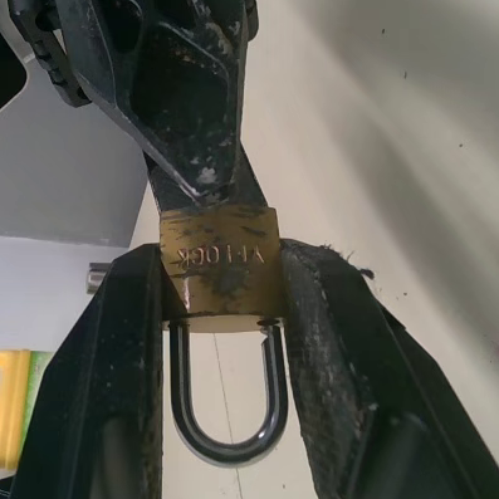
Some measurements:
<question>Can I get the width of the brass padlock? Use centimeters.</question>
<answer>2.1 centimetres</answer>
<question>How far away from the viewer does the brass padlock sit? Use centimeters.</question>
<answer>I'd estimate 8.9 centimetres.</answer>
